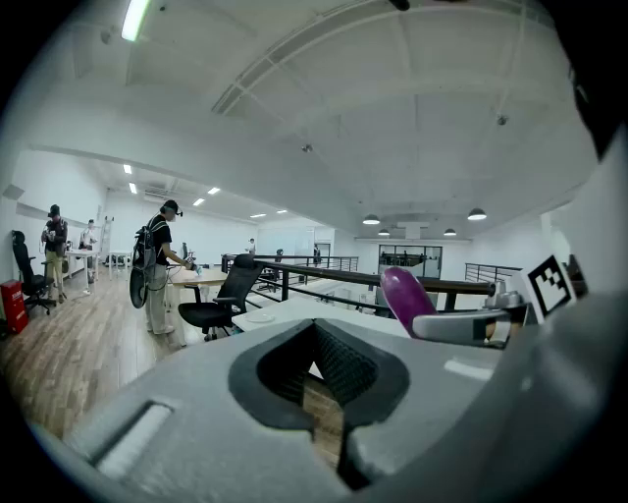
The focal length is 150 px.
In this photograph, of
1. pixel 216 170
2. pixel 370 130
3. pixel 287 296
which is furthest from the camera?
pixel 370 130

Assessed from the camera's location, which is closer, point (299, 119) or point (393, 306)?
point (393, 306)

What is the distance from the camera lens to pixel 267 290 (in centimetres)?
379.2

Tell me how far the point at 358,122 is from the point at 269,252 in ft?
18.970

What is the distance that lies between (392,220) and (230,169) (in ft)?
23.489

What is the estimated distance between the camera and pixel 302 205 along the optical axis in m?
4.020

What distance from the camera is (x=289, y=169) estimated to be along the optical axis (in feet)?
10.855

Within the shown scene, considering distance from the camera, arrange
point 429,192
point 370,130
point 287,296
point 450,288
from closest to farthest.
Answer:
point 450,288 < point 287,296 < point 370,130 < point 429,192

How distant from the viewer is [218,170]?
81.72 inches

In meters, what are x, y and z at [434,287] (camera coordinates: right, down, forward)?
(0.811, 0.248, 0.830)

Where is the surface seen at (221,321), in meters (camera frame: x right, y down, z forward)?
(-0.814, 0.621, 1.098)

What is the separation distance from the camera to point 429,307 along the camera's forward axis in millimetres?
145

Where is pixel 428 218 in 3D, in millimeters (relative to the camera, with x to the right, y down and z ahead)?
(5536, -1569, 6101)

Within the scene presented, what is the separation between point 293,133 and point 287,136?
0.556 feet

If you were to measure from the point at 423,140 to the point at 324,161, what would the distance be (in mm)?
2399

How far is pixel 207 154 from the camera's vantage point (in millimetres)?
1848

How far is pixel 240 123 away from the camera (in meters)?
2.080

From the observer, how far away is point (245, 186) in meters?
2.592

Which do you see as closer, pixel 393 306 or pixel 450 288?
pixel 393 306

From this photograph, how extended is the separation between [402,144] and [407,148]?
193 millimetres

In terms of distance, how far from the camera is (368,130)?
7.875 ft

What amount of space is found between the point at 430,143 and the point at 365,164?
5.430 ft
